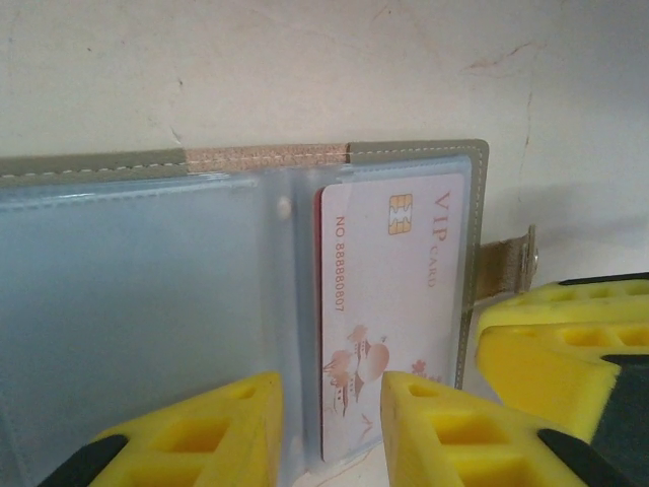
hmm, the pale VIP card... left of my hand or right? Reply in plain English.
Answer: Right.
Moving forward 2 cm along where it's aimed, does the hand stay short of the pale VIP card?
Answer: yes
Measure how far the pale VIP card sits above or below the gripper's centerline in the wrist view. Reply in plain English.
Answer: Looks like 2.3 cm up.
